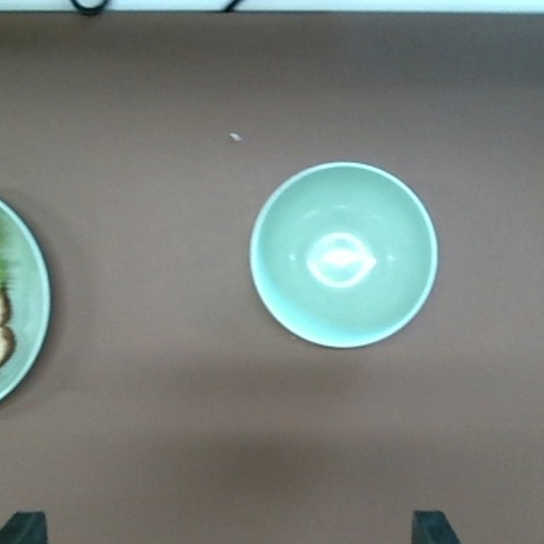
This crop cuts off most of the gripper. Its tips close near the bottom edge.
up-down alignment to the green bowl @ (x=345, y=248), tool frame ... up: 67 millimeters
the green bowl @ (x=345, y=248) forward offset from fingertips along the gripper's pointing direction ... 333 millimeters
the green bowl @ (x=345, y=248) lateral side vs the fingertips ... right
